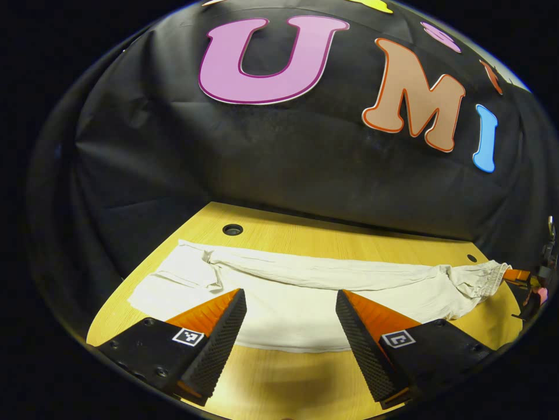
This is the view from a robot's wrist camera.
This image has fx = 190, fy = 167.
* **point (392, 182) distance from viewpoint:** 16 inches
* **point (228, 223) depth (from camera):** 20 inches
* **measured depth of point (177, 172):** 19 inches
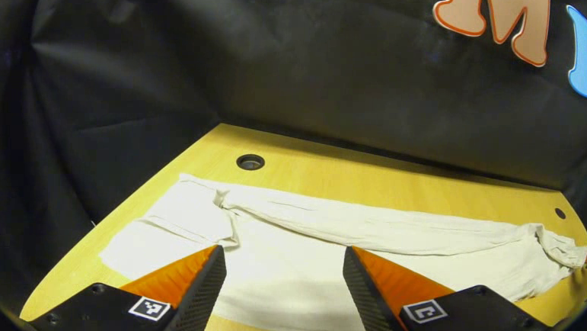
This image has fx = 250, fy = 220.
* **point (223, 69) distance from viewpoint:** 16 inches
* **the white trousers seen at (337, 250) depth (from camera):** 12 inches
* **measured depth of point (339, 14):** 11 inches
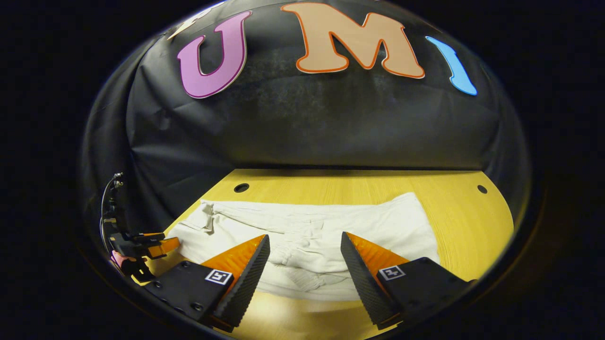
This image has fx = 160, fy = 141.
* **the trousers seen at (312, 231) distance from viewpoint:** 11 inches
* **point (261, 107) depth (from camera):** 13 inches
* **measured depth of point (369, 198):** 14 inches
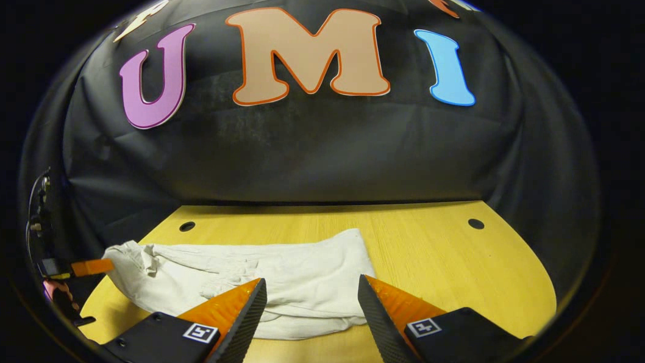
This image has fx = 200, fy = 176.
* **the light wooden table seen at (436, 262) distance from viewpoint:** 13 inches
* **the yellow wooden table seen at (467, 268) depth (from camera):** 11 inches
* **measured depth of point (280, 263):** 13 inches
